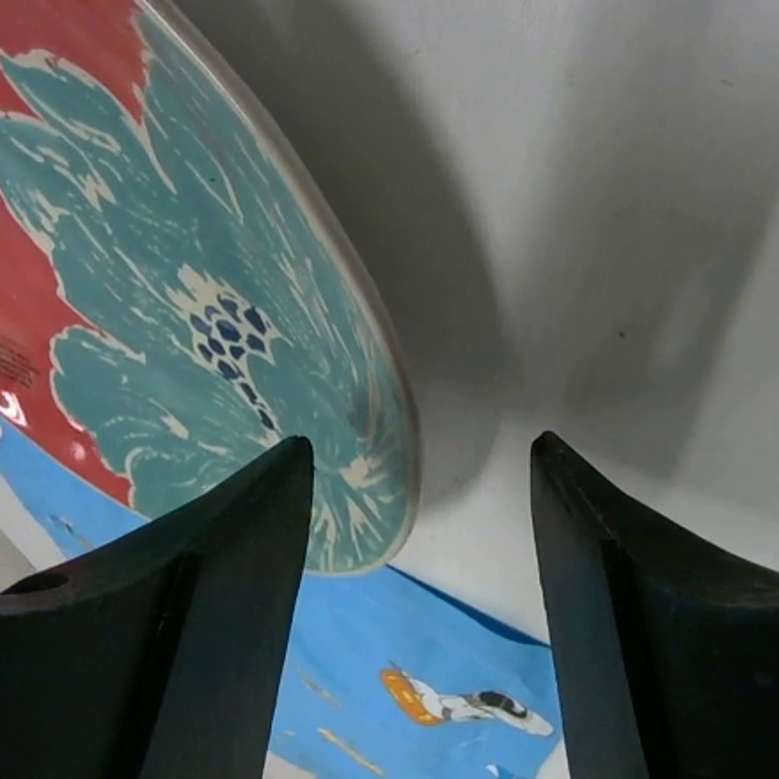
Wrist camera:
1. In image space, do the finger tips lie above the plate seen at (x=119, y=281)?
no
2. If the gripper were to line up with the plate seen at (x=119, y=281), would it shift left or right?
left
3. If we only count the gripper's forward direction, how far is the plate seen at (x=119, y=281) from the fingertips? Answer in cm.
5.0 cm
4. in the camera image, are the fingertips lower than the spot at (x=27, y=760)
no
